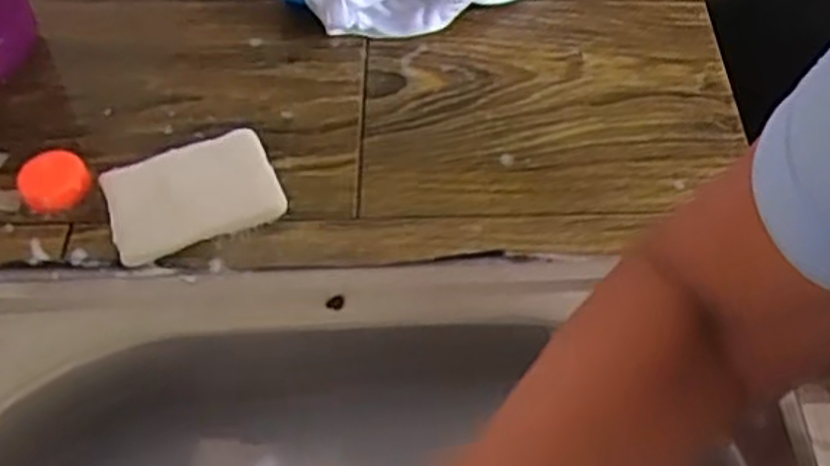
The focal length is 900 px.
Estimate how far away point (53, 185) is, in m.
0.453
